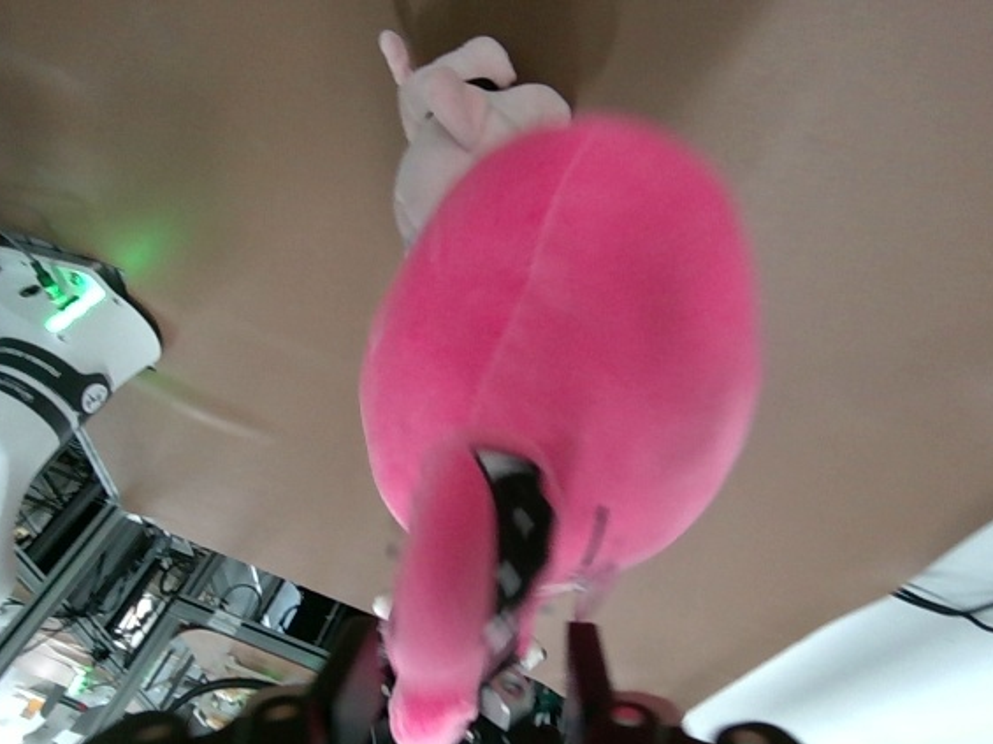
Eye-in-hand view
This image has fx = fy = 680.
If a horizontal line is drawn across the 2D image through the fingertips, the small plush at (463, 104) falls above it.
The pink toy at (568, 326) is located 0.122 m from the end effector's fingertips.
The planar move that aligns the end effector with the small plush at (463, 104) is 0.023 m left and 0.251 m up.
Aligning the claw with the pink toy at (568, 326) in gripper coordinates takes 0.029 m right and 0.091 m up.
